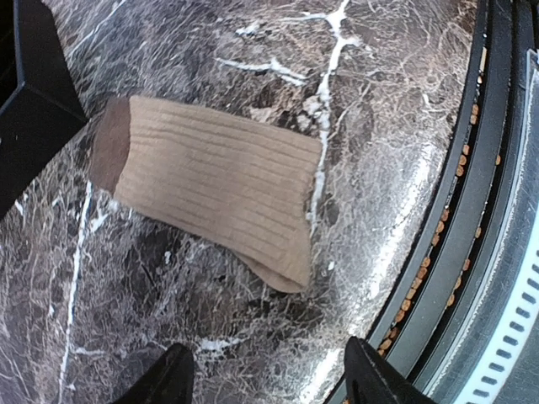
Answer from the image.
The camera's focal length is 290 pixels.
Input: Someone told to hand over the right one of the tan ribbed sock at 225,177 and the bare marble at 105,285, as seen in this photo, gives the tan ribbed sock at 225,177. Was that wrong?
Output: No
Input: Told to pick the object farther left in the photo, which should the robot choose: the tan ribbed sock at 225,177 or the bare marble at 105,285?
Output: The bare marble
